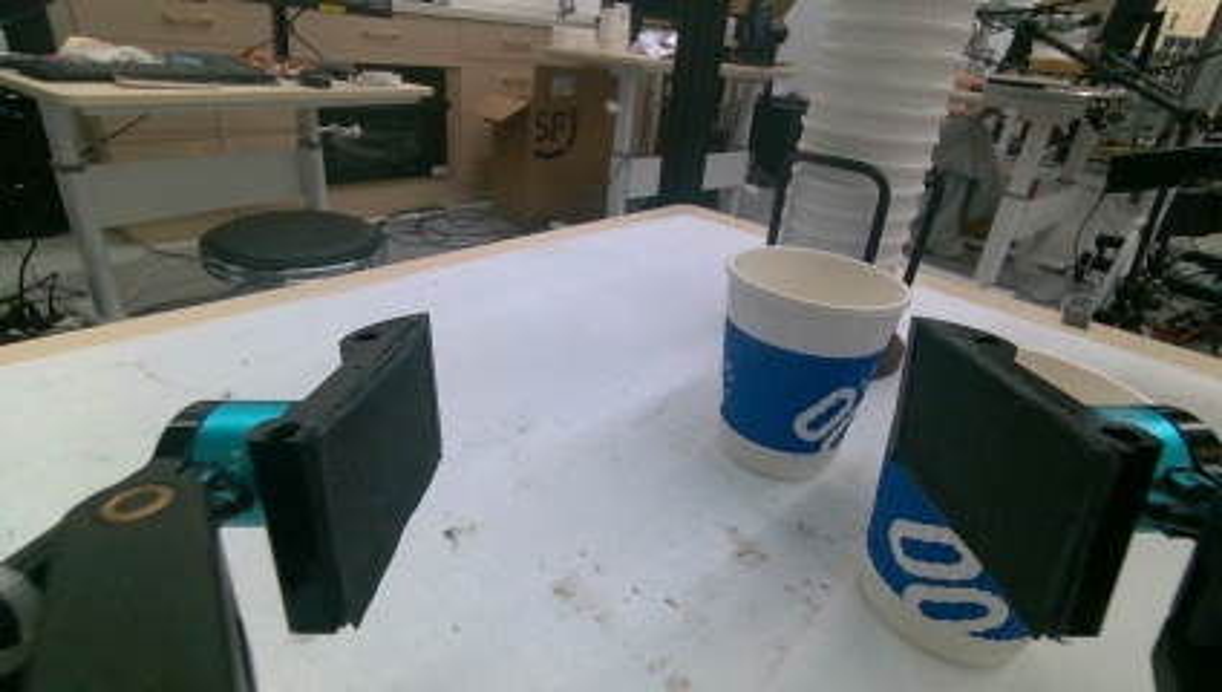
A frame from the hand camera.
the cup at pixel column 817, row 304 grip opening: 0.063 metres
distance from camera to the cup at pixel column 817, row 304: 0.243 metres
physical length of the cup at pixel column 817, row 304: 0.110 metres
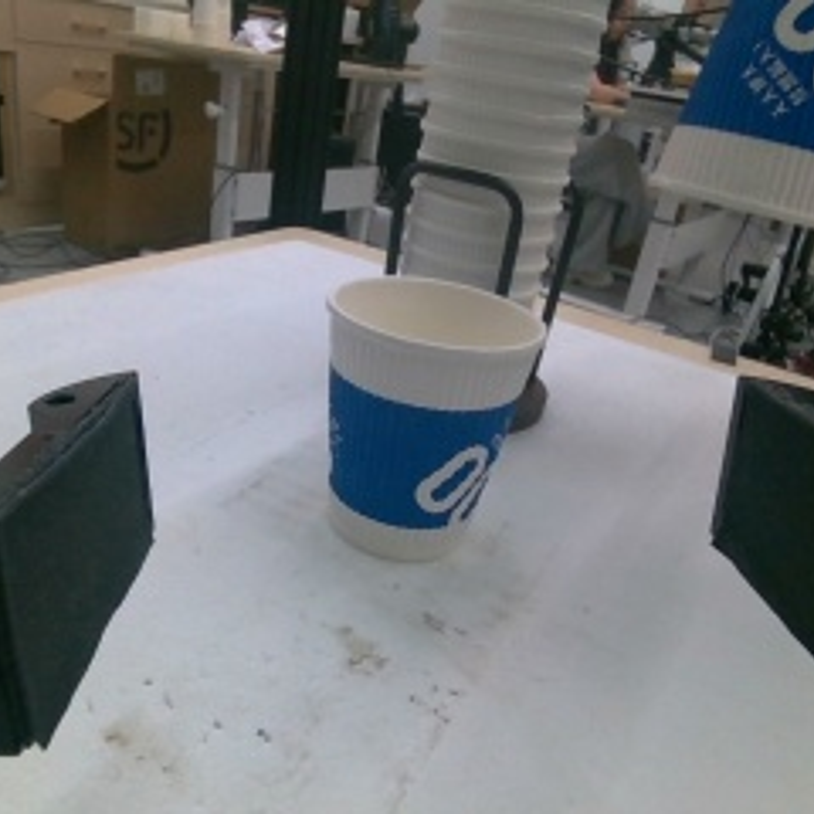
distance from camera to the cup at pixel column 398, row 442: 0.253 metres
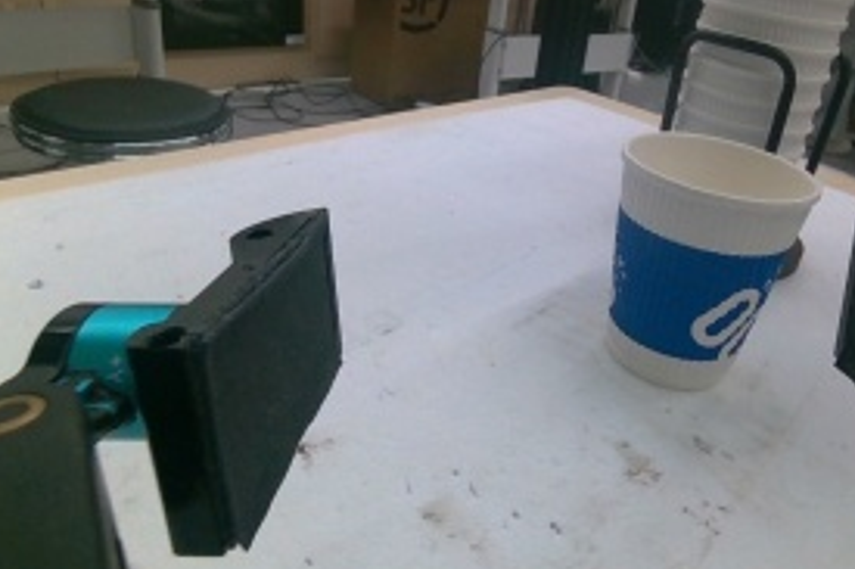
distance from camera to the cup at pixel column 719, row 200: 0.237 metres
